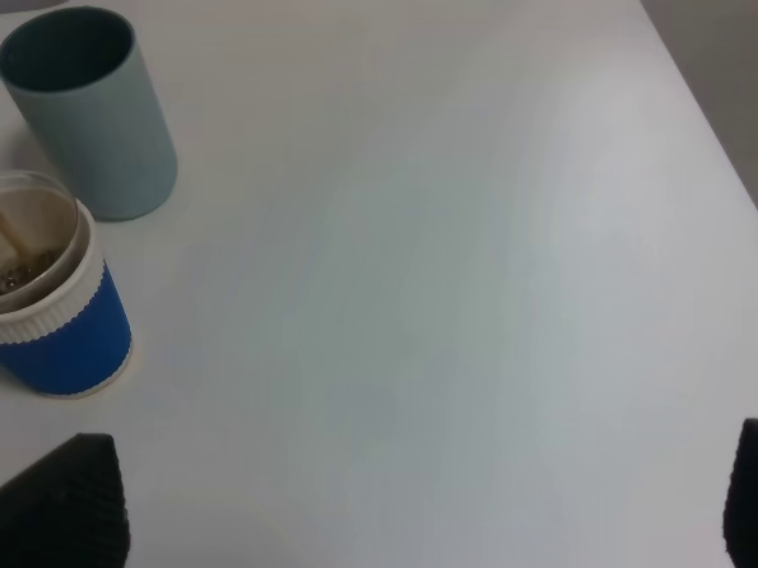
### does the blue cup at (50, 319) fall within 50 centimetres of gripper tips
Yep

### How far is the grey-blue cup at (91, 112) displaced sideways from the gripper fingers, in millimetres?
160 millimetres left

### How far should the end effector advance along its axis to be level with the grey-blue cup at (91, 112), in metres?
0.297 metres

